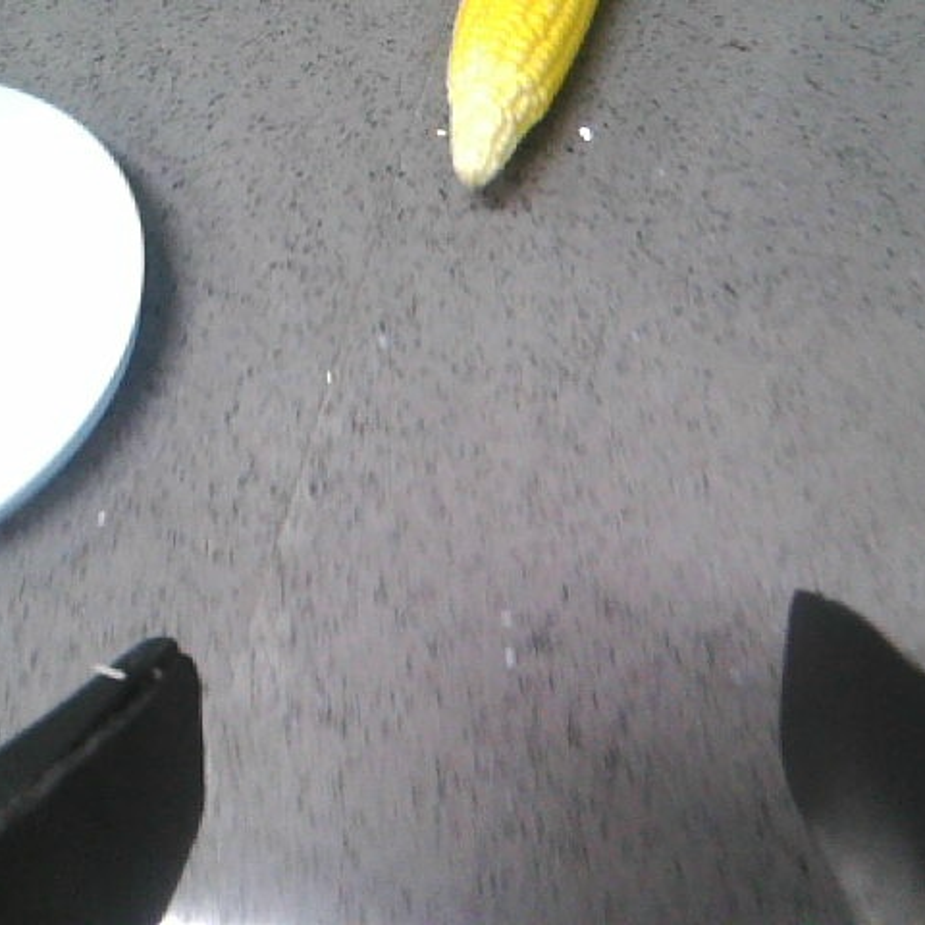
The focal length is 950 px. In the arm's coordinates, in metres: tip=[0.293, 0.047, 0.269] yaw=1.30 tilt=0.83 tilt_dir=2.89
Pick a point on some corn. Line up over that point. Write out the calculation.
Corn: at (513, 47)
Going straight down, the gripper lands at: (522, 824)
Gap right in the image ~ 0.006 m
Gap up in the image ~ 0.237 m
Image right, in the arm's axes = (cos(yaw), sin(yaw)) = (cos(1.30), sin(1.30)) = (0.267, 0.964)
Image up, in the arm's axes = (-sin(yaw), cos(yaw)) = (-0.964, 0.267)
Move = gap right * image right + gap up * image up = 0.006 * (0.267, 0.964) + 0.237 * (-0.964, 0.267) = (-0.227, 0.069) m
Target = tip + move = (0.293, 0.047) + (-0.227, 0.069) = (0.066, 0.116) m
Length of the move = sqrt((-0.227)**2 + 0.069**2) = 0.237 m
Lined up before the move (within 0.02 m)? 0.237 >= 0.02, so no
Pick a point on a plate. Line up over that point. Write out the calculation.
Plate: at (4, 216)
Going straight down, the gripper lands at: (522, 824)
Gap right in the image ~ -0.176 m
Gap up in the image ~ 0.202 m
Image right, in the arm's axes = (cos(yaw), sin(yaw)) = (cos(1.30), sin(1.30)) = (0.267, 0.964)
Image up, in the arm's axes = (-sin(yaw), cos(yaw)) = (-0.964, 0.267)
Move = gap right * image right + gap up * image up = -0.176 * (0.267, 0.964) + 0.202 * (-0.964, 0.267) = (-0.242, -0.116) m
Target = tip + move = (0.293, 0.047) + (-0.242, -0.116) = (0.051, -0.069) m
Length of the move = sqrt((-0.242)**2 + (-0.116)**2) = 0.268 m
Lined up before the move (within 0.02 m)? 0.268 >= 0.02, so no
